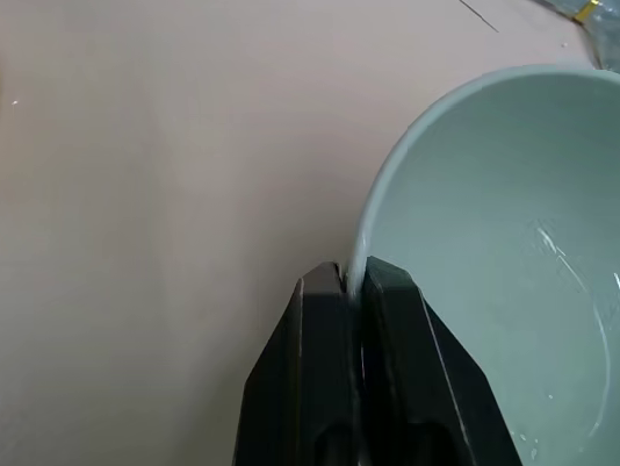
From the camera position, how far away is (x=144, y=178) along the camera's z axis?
14.7 centimetres

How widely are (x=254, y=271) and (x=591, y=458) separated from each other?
11.7cm

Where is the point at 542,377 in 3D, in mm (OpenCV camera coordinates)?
(71, 44, 136)

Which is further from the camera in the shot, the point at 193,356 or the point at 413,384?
the point at 193,356

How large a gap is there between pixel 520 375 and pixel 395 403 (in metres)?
0.09

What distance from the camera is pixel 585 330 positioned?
0.14 meters

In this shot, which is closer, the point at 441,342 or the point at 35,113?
the point at 441,342

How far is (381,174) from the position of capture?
85 mm

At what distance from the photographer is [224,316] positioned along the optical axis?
13.6cm

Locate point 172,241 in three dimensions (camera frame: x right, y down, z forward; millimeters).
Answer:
(-43, 3, 145)

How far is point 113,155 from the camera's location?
147 mm

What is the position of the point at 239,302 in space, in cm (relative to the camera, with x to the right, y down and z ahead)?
(-2.1, 2.1, 13.9)

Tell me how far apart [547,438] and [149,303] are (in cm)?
12.4

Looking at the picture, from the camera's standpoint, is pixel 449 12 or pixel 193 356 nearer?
pixel 193 356

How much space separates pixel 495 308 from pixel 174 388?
9.5 cm

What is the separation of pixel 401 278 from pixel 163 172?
3.90 inches

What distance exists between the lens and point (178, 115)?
159 mm

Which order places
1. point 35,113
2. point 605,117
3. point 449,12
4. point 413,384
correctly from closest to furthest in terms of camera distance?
1. point 413,384
2. point 605,117
3. point 35,113
4. point 449,12

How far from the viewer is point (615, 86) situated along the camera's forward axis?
0.353ft

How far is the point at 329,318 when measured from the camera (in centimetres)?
6.9

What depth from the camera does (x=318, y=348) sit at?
0.07 m

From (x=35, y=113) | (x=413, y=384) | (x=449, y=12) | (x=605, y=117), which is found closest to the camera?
(x=413, y=384)

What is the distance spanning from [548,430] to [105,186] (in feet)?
0.50
